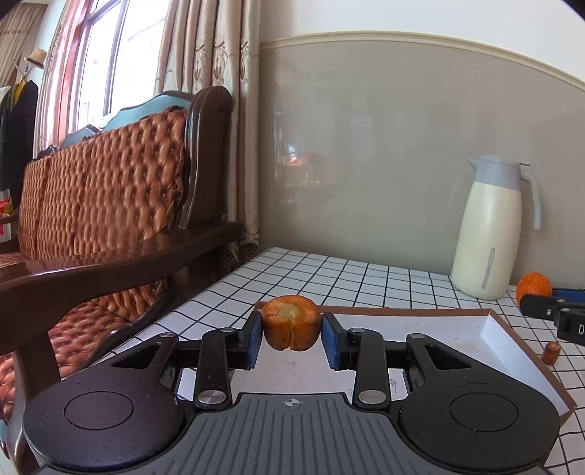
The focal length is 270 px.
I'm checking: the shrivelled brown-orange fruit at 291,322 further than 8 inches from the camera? No.
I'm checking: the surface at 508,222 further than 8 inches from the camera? Yes.
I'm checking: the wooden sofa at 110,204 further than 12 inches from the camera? Yes.
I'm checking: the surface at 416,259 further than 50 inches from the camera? No.
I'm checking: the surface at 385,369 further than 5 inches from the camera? No.
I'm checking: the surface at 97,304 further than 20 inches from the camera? Yes.
